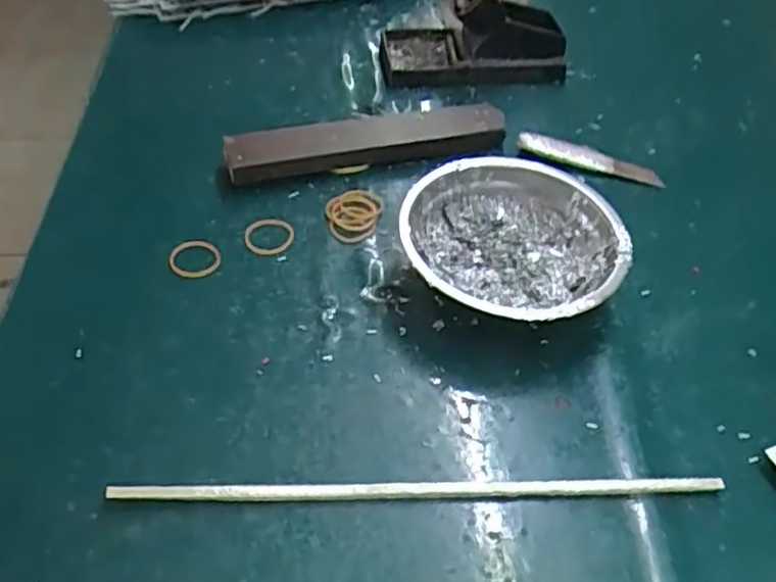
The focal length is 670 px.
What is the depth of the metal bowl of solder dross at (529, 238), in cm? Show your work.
Endpoints: (398, 235), (631, 236)
Physical size ≈ 13.4 cm
Size in pixels = √((631 − 398)² + (236 − 235)²) = 233 px
Distance from the camera = focal length × physical size ÷ size in pixels = 670 × 13.4 ÷ 233 = 38.5 cm
